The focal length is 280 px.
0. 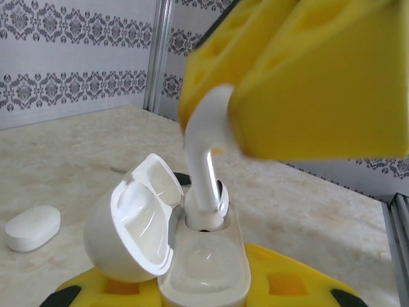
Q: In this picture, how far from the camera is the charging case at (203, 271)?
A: 0.065 m.
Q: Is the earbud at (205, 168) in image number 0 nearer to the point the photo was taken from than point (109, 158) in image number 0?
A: Yep.
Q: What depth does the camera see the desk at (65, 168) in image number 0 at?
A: 0.462 m.
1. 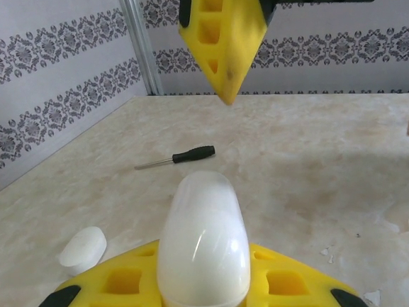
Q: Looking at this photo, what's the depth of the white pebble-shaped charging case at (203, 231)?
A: 0.061 m.
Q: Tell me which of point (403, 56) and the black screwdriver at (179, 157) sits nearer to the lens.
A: The black screwdriver at (179, 157).
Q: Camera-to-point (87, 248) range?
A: 0.323 m.
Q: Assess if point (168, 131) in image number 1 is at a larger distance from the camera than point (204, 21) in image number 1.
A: Yep.
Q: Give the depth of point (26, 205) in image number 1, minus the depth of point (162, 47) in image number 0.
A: -0.374 m.
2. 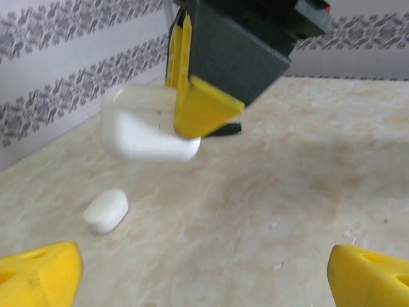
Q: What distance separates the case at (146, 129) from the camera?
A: 0.155 m.
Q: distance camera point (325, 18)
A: 0.138 m.
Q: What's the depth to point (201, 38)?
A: 0.132 m.
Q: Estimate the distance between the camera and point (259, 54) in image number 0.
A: 0.082 m.
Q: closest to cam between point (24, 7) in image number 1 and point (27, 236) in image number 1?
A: Point (27, 236) in image number 1.
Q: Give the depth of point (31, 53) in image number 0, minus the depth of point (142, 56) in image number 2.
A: -0.218 m.
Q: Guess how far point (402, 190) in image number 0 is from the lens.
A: 0.657 m.
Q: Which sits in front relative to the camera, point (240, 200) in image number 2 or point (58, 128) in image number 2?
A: Point (240, 200) in image number 2.
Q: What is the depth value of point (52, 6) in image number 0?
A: 0.542 m.
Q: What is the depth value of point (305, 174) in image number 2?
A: 0.367 m.
